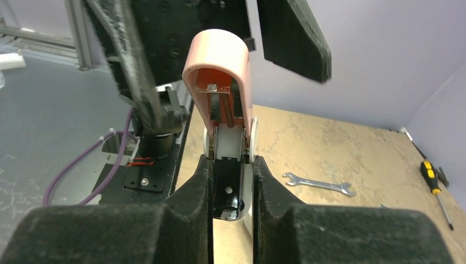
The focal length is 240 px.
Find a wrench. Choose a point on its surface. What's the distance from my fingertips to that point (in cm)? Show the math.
Where the fingertips would meet: pixel (234, 160), depth ~ 15.0 cm
Wrench: pixel (297, 181), depth ~ 53.3 cm
Forward = object depth - fingertip depth = 53.3 - 15.0 = 38.3 cm
Right of the fingertips ~ 13.5 cm
Down from the fingertips ~ 8.6 cm
Total distance = sqrt(forward**2 + right**2 + down**2) = sqrt(38.3**2 + 13.5**2 + 8.6**2) = 41.5 cm
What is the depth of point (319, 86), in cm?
73.0
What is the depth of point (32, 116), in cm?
49.4
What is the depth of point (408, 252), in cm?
3.0
